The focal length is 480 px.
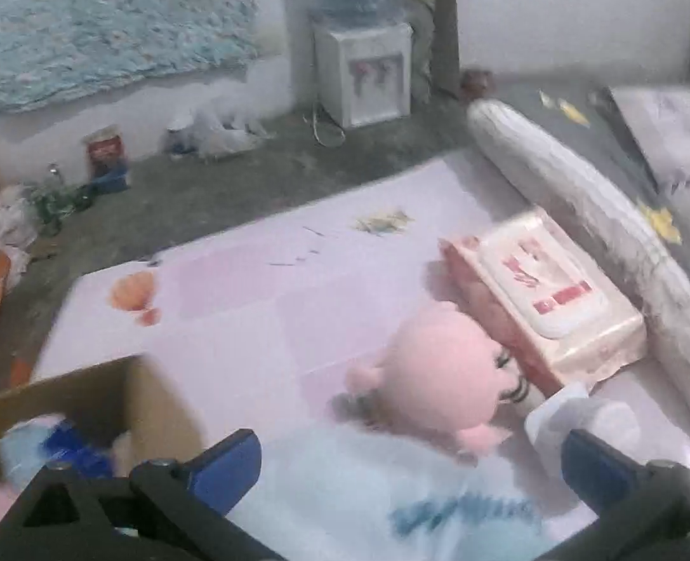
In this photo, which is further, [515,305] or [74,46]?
[74,46]

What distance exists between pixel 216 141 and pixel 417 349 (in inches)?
55.37

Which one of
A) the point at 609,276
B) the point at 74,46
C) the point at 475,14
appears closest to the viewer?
the point at 609,276

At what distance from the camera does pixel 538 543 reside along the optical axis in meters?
0.231

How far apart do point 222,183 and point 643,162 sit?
1.253m

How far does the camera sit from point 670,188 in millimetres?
440

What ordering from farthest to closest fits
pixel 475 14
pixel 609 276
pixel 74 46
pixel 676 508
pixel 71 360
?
1. pixel 475 14
2. pixel 74 46
3. pixel 71 360
4. pixel 609 276
5. pixel 676 508

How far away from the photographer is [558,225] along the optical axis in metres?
0.436

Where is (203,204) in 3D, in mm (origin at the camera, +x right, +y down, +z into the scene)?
(-438, -235, 1408)

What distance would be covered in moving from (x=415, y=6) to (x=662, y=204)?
1343 mm

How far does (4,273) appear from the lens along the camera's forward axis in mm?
1236

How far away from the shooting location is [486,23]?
1.604 meters

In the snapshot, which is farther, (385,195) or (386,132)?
(386,132)

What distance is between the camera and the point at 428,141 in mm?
1533

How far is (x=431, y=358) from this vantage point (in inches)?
12.98

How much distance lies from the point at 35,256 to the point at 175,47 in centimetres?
82.5

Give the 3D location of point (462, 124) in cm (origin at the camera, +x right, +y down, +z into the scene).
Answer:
(40.5, -56.7, 160.4)

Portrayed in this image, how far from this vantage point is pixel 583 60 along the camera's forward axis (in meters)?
1.843

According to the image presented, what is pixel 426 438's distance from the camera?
341mm

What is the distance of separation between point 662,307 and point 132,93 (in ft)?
5.515

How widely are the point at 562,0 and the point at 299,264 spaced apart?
185.0cm

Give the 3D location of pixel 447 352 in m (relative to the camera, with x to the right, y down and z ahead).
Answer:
(0.073, 0.051, 0.330)

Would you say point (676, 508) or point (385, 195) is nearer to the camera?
point (676, 508)
